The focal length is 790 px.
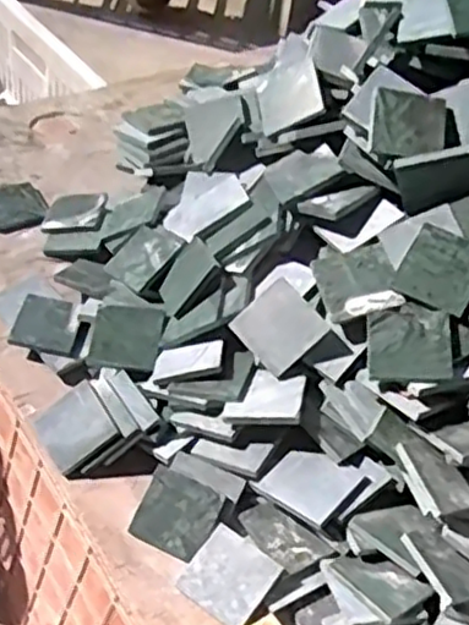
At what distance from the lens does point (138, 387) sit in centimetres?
55.6

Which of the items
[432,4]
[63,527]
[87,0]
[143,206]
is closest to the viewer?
[432,4]

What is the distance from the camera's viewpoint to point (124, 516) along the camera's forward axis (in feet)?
1.693

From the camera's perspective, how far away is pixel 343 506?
500 mm

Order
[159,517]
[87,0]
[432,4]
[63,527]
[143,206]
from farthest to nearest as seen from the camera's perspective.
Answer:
[87,0]
[63,527]
[143,206]
[432,4]
[159,517]

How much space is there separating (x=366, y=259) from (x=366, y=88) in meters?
0.117

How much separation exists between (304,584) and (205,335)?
0.181m

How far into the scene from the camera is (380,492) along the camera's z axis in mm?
513

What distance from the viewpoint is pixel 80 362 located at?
583 mm

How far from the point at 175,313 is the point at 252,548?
0.592ft

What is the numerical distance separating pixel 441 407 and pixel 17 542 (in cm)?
55.2

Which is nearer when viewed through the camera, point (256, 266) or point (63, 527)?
point (256, 266)

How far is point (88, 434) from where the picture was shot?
528 millimetres

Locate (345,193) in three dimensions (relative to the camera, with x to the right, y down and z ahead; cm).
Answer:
(7.8, -8.3, 58.3)

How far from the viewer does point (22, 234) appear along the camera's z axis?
670 millimetres

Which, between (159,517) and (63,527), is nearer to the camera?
(159,517)

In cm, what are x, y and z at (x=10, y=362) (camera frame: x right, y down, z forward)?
(-17.0, 3.8, 58.6)

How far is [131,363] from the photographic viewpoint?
56.6cm

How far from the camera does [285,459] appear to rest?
1.716 feet

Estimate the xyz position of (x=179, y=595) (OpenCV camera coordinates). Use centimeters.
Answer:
(-3.5, 17.9, 48.7)

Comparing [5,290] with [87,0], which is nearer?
[5,290]

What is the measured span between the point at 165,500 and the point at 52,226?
0.275 meters

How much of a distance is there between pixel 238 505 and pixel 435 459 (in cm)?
12.9
